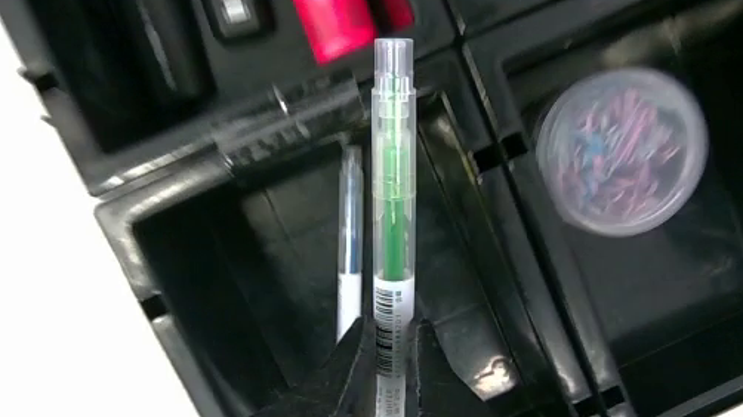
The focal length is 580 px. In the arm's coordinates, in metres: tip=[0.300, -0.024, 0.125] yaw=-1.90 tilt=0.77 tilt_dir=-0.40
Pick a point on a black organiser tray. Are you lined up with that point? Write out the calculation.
Black organiser tray: at (693, 314)
Where the gripper would land if it went straight down: (392, 331)
Error right in the image ~ 0.145 m
Error up in the image ~ -0.020 m (measured parallel to the ground, though from here the point appears above the landing spot)
Image right, in the arm's axes = (cos(yaw), sin(yaw)) = (cos(-1.90), sin(-1.90)) = (-0.323, -0.946)
Image up, in the arm's axes = (-sin(yaw), cos(yaw)) = (0.946, -0.323)
Move = error right * image right + error up * image up = 0.145 * (-0.323, -0.946) + (-0.020) * (0.946, -0.323) = (-0.066, -0.131) m
Goal = tip + move = (0.300, -0.024) + (-0.066, -0.131) = (0.234, -0.155) m
Distance to move = sqrt((-0.066)**2 + (-0.131)**2) = 0.147 m
Lined up (within 0.02 m)? 0.147 >= 0.02, so no
